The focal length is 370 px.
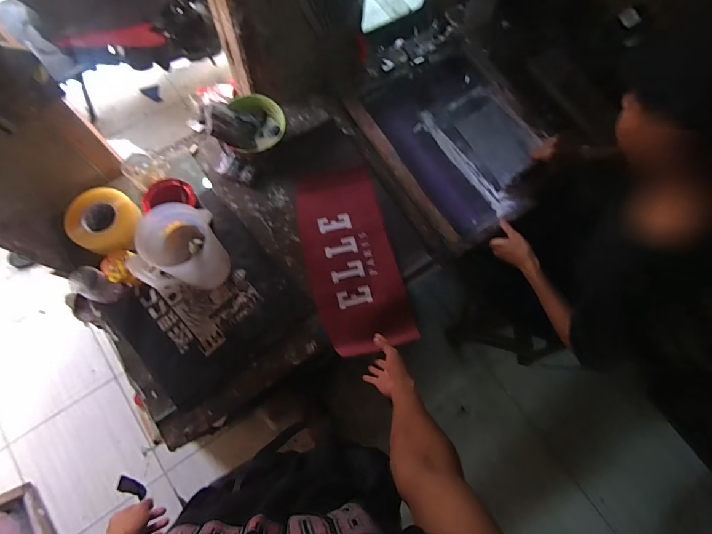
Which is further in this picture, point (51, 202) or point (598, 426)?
point (598, 426)

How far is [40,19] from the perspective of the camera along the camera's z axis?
135.0 cm

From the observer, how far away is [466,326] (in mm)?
1450

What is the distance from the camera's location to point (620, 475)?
48.06 inches

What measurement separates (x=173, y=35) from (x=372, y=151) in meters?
1.164

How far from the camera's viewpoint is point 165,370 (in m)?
0.817

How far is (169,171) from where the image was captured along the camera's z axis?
0.943 metres

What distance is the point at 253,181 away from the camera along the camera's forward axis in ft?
3.154

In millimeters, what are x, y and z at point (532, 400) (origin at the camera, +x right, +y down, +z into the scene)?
(660, 497, 1393)

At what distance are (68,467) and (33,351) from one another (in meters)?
0.457

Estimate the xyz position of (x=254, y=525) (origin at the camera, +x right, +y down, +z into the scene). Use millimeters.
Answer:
(-82, 209, 302)

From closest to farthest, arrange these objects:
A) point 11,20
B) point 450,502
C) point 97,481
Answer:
point 450,502
point 97,481
point 11,20

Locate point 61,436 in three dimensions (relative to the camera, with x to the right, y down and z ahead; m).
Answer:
(-1.012, 0.582, 1.282)

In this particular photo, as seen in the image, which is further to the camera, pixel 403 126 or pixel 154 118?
pixel 154 118

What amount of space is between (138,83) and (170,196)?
1170 mm

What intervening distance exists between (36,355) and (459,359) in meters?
1.608

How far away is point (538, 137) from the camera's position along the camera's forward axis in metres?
1.063

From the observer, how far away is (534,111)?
3.697 ft

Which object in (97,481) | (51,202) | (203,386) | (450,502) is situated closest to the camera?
(450,502)

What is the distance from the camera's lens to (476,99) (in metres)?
1.094

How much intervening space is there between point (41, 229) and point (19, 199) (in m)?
0.101

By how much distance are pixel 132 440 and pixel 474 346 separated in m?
1.278
